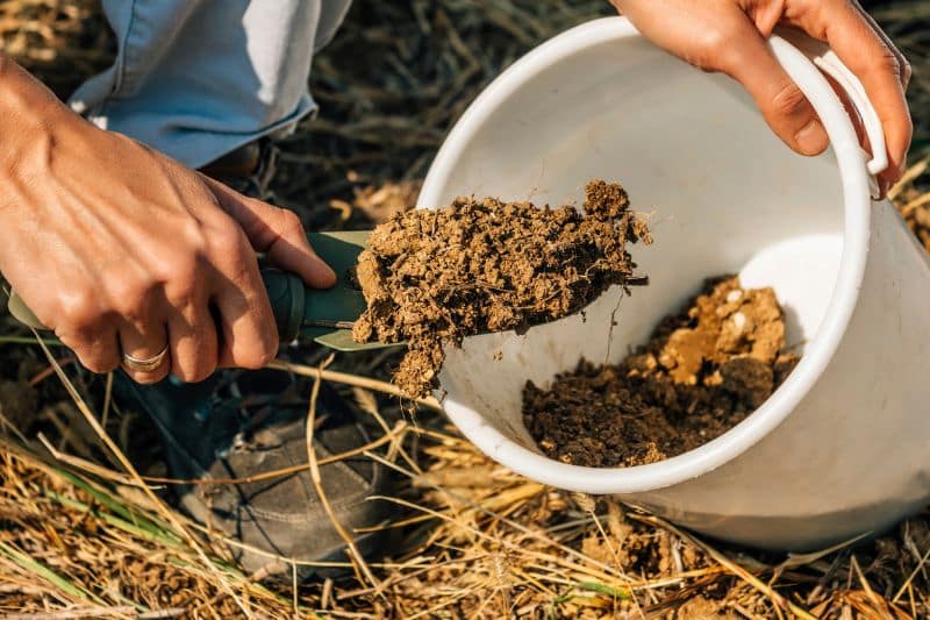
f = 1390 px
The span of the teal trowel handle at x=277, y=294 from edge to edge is 3.7 cm.
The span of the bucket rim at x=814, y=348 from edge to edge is 22.3 cm.
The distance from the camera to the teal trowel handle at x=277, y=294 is 68.1 cm.
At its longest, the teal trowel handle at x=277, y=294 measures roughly 14.5 cm.
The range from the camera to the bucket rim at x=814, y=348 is 62.8 cm.
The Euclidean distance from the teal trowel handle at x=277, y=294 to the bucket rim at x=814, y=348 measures 25.7 cm.
